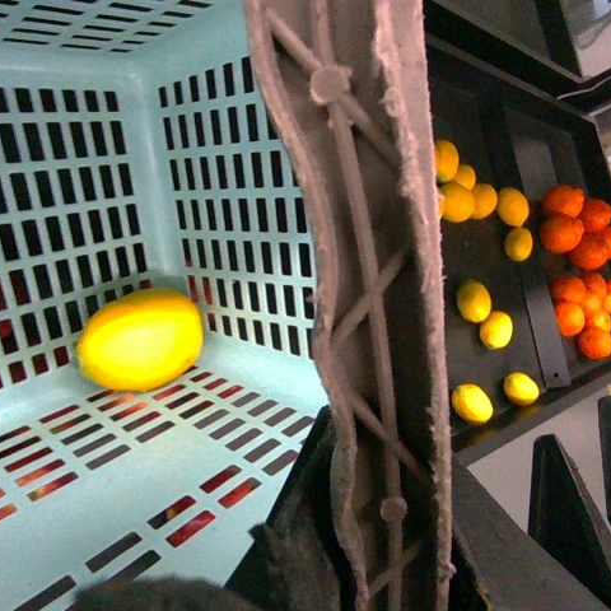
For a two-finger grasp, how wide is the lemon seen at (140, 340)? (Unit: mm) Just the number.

78

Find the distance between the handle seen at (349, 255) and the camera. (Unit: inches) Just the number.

2.7

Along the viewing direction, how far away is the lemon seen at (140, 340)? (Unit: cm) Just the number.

30.1

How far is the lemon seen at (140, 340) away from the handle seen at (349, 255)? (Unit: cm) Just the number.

25.8

